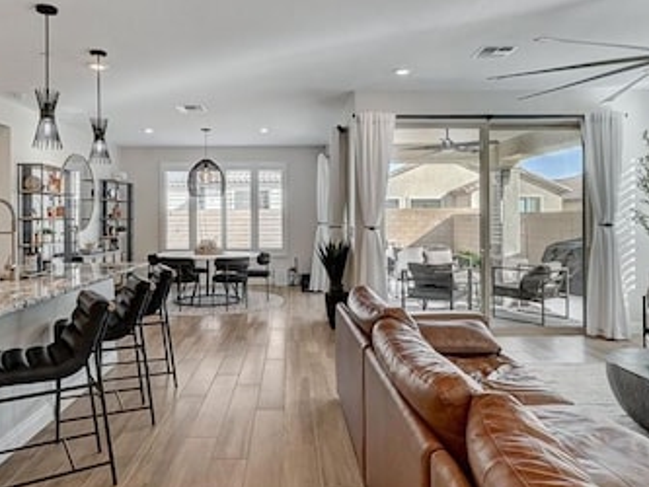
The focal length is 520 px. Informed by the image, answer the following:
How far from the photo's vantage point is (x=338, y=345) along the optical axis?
3682mm

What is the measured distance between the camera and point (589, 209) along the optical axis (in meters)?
6.07

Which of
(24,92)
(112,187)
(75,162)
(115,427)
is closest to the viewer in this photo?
(115,427)

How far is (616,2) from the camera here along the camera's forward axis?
11.4 feet

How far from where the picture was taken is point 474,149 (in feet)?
20.0

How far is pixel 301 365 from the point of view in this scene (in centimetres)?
483

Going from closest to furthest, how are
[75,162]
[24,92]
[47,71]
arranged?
1. [47,71]
2. [24,92]
3. [75,162]

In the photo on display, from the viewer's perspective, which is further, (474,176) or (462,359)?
(474,176)

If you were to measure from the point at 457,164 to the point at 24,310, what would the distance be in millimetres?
4731

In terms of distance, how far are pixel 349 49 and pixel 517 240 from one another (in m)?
3.13

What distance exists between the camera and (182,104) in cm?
619

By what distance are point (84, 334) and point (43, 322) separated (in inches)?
43.3

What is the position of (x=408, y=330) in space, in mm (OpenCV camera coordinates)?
(375, 388, 2460)

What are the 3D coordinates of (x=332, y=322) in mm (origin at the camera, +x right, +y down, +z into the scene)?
(70, 926, 6391)

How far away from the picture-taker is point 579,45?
439 centimetres

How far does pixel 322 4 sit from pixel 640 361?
120 inches

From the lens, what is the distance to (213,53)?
14.0 feet

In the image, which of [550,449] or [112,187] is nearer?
[550,449]

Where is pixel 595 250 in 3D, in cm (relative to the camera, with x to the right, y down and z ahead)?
(297, 5, 599)

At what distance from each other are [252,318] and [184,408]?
3190 mm

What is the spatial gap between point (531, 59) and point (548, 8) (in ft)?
4.08

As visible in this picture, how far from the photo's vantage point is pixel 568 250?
243 inches

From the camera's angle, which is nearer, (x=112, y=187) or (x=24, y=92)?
(x=24, y=92)
